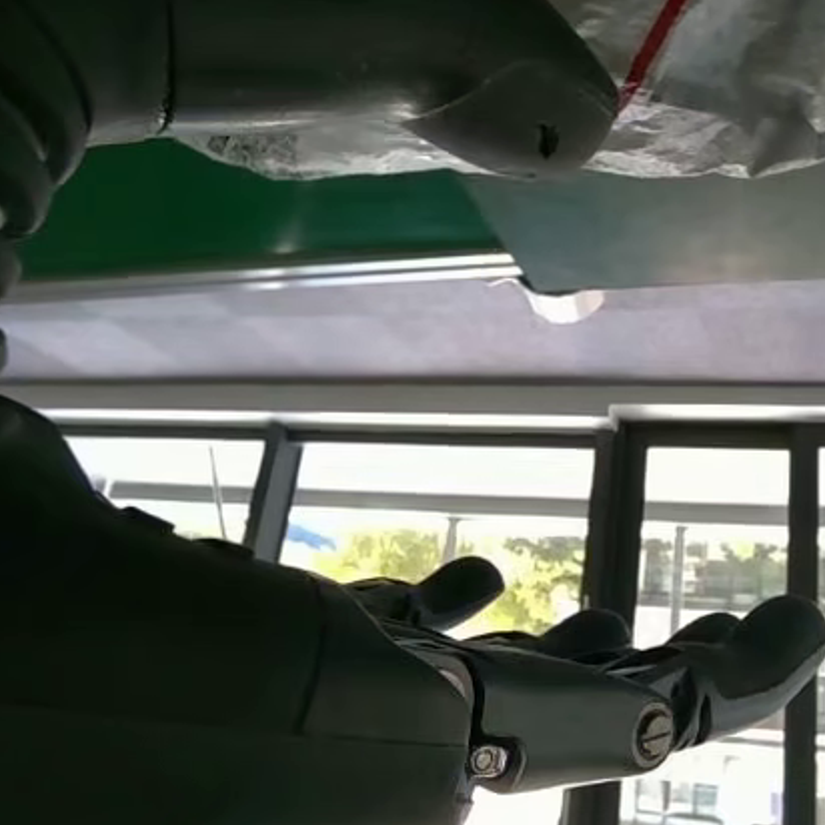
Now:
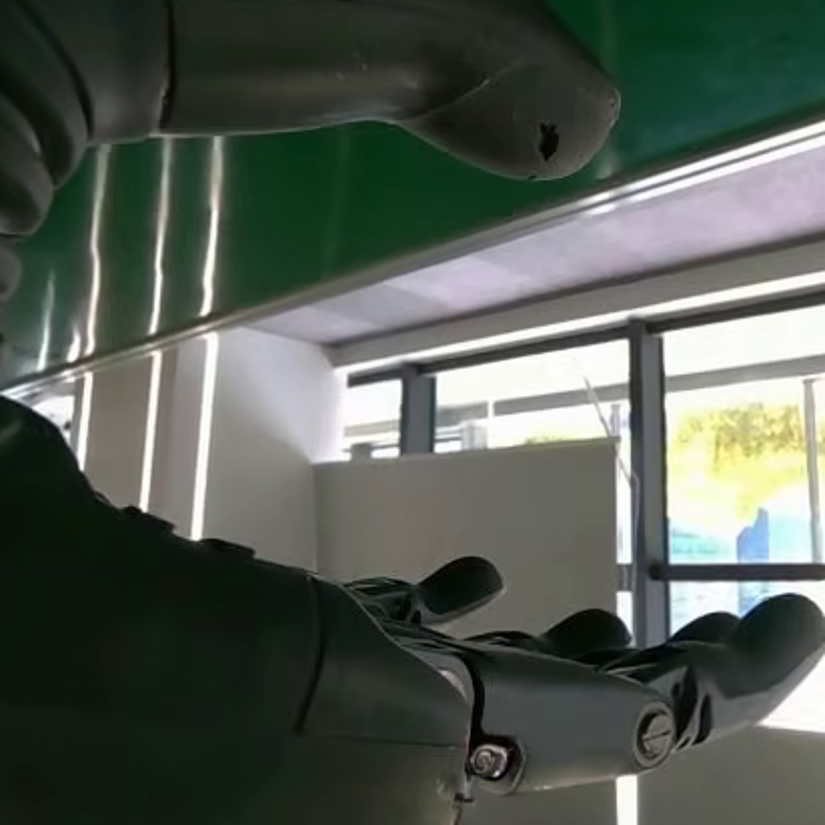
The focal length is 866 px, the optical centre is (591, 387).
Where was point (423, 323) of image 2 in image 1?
[43, 379]
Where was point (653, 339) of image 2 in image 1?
[292, 447]
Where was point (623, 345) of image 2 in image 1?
[260, 447]
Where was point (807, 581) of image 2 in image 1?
hidden
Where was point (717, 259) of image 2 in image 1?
[370, 381]
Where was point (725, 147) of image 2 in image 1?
[221, 263]
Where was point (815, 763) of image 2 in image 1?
out of view
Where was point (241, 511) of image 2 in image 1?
out of view
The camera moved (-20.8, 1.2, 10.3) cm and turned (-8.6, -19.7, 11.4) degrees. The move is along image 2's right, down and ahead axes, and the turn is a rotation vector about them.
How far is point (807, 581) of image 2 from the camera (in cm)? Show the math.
In image 1: hidden, so can't triangulate
Depth ≈ 318.4 cm
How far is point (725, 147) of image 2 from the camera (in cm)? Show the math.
In image 1: (221, 263)
Lens distortion: small
Without the rotation = (221, 263) rotated by (8.6, 19.7, -11.4) degrees = (504, 186)
Parallax in x = 504 − 725 = -221 px
Pixels from centre = 504 − 591 = -87 px
Depth = (focal length × move right − pixels from centre × move ahead) ÷ parallax = (866 × (-20.8) − (-87) × 10.3) ÷ (-221) = (-18012.8 − (-896.1)) ÷ (-221) = -17116.7 ÷ (-221) = 77.5 cm
